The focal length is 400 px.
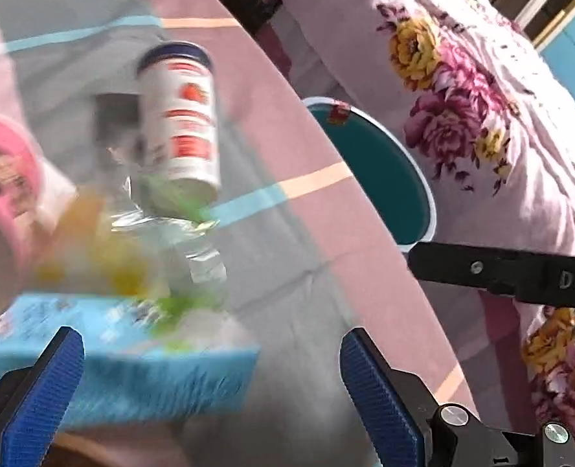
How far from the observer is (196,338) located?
0.520 ft

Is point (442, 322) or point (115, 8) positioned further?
point (442, 322)

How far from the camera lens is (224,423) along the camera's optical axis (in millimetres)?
197

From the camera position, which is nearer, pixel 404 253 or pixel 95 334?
pixel 95 334

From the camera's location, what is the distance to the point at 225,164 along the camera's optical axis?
11.18 inches

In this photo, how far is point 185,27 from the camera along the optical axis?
0.349 meters

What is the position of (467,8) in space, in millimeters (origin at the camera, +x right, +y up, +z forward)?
(496, 568, 841)

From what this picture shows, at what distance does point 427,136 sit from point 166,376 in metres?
0.544

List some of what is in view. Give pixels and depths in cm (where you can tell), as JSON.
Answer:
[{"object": "light blue carton", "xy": [116, 368], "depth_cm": 13.0}, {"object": "red strawberry label", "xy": [180, 118], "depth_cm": 22.6}, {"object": "floral cover", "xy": [446, 69], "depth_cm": 54.1}, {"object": "crumpled clear plastic bottle", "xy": [155, 231]}]

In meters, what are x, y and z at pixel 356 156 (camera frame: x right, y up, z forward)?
(0.106, 0.114, 0.588)

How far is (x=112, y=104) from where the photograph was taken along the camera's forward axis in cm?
25.8

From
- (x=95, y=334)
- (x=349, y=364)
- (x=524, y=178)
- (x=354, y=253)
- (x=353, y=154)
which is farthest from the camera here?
(x=353, y=154)

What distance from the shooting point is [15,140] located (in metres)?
0.140

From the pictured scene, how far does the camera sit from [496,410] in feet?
1.715

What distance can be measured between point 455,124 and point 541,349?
13.55 inches

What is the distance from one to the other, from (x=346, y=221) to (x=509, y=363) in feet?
1.278

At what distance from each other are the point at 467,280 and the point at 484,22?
1012 millimetres

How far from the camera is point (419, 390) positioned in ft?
0.286
